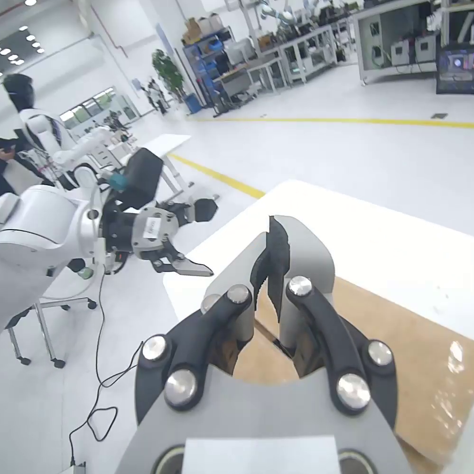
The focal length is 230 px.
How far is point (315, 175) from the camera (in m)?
1.963
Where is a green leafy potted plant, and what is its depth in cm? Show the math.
Pixel: (166, 75)
Opposite edges: (153, 51), (183, 95)
Size in pixels = √((183 - 153)² + (95 - 51)²) = 53 px
Physical size ≈ 120.2 cm
Distance = focal length · physical size / size in pixels = 230 · 120.2 / 53 = 521.6 cm
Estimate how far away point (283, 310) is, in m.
0.088
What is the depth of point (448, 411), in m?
0.176
